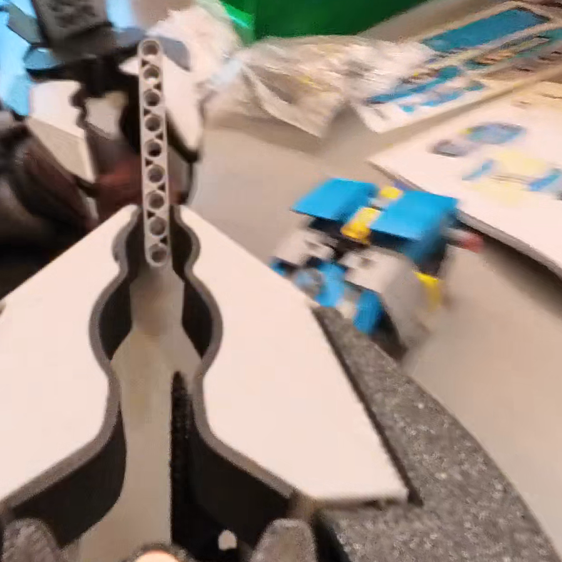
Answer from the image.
Question: How far apart are the spot at pixel (x=316, y=354) and the spot at pixel (x=326, y=455) in real space, point to point, in mm?
Answer: 20

Question: the depth at the spot at pixel (x=316, y=354), in mm?
Answer: 89

Question: the depth at the spot at pixel (x=326, y=455), in mm?
Answer: 73

Question: The spot at pixel (x=245, y=176) and the spot at pixel (x=132, y=63): which is further from the camera?
Answer: spot at pixel (x=245, y=176)

Question: The spot at pixel (x=512, y=96) farther than the spot at pixel (x=323, y=283) by, in mm?
Answer: 154

Question: Give the depth of the spot at pixel (x=492, y=504) relative to the camera. Use mm.
Answer: 72

